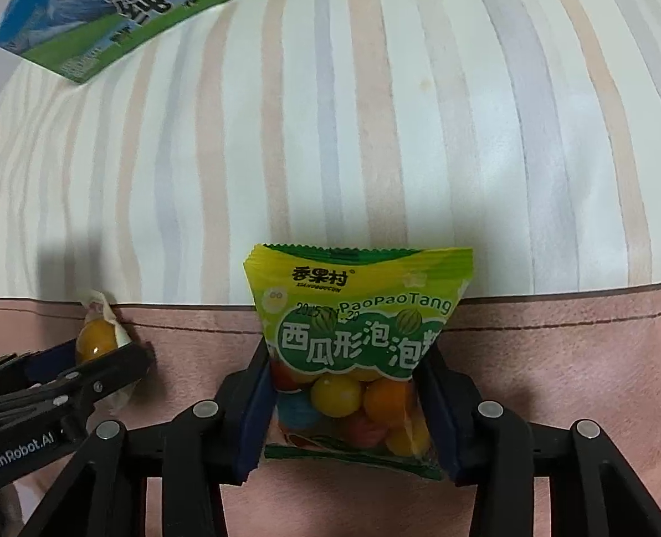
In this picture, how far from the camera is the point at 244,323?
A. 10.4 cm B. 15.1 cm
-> B. 15.1 cm
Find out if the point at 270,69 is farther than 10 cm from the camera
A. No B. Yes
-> B. Yes
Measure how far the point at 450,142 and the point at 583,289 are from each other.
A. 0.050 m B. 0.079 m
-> B. 0.079 m
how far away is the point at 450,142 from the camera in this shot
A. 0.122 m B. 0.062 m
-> A. 0.122 m
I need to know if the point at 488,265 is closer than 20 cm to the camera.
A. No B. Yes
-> B. Yes
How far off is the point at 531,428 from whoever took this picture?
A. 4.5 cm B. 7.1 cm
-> B. 7.1 cm
